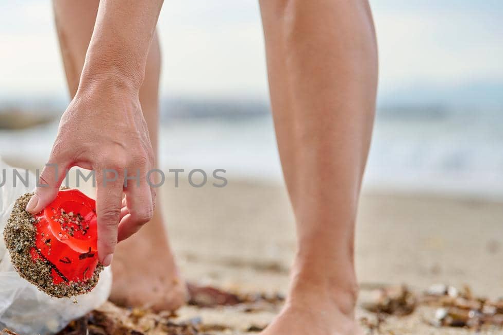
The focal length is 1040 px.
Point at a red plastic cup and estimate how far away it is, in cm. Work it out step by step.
Position in the image: (68, 237)
Edge pixels: (67, 189), (69, 284)
Size in pixels = sqrt((69 - 67)^2 + (284 - 189)^2) = 95 px
True size ≈ 8.9 cm
Depth = focal length * true size / size in pixels = 1040 * 8.9 / 95 = 97.4 cm
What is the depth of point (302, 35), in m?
1.16
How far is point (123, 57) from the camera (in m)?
0.93
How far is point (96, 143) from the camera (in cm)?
90.2
